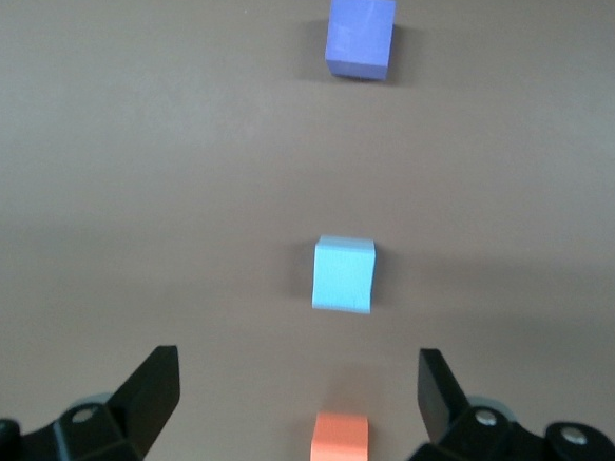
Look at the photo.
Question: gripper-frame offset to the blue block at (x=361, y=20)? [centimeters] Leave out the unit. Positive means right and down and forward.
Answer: 4.2, -20.9, 24.0

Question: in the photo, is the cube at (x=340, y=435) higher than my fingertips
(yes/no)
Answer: no

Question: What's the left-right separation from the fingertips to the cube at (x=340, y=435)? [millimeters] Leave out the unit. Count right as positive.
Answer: 25

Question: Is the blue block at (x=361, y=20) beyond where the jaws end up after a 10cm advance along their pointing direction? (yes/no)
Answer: yes

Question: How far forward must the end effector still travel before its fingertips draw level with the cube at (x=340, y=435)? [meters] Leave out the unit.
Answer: 0.263

